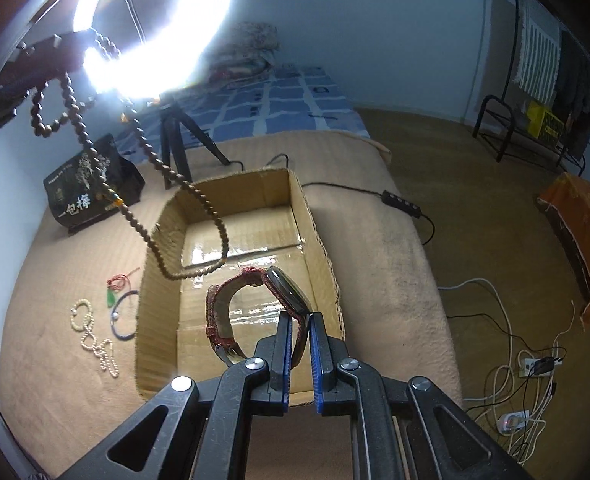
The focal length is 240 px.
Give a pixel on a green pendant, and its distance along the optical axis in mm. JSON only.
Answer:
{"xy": [111, 296], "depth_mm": 259}

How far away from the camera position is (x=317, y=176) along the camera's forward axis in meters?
0.378

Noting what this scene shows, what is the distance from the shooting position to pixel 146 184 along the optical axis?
42.3 centimetres

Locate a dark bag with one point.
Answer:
[92, 186]

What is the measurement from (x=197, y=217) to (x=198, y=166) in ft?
0.579

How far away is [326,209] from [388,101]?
5.068ft

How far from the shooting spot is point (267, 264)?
0.883ft

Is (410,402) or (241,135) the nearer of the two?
(410,402)

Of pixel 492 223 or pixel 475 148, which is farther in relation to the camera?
pixel 475 148

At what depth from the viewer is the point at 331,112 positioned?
0.588m

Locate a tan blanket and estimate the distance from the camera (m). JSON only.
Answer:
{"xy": [375, 251], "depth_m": 0.281}

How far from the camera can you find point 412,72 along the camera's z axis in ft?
3.815

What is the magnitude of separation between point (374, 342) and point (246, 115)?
669 millimetres

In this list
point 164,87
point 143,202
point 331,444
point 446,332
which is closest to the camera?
point 331,444

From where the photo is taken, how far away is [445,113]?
1355 mm

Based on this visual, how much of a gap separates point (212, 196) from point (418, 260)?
0.285m

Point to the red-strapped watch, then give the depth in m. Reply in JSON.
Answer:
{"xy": [256, 296], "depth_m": 0.244}

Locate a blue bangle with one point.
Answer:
(121,316)

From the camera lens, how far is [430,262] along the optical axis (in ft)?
2.079

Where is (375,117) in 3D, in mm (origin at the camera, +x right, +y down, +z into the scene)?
(511, -797, 1309)

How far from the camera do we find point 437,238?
0.691 m

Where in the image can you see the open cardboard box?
[318,235]

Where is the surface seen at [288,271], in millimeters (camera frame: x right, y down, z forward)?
(-7, 35, 262)
